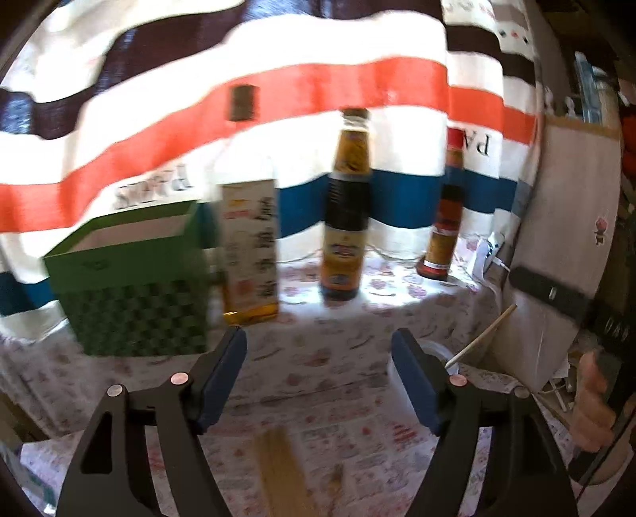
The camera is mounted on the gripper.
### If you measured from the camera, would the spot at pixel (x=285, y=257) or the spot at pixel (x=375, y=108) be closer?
The spot at pixel (x=375, y=108).

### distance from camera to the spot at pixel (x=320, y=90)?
0.22 m.

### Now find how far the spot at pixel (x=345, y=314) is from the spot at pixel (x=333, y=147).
0.20 m.

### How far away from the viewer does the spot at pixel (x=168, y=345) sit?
0.21 m.

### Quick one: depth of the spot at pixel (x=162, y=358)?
0.23 m.

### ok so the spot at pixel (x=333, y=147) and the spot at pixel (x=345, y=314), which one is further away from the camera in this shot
The spot at pixel (x=345, y=314).

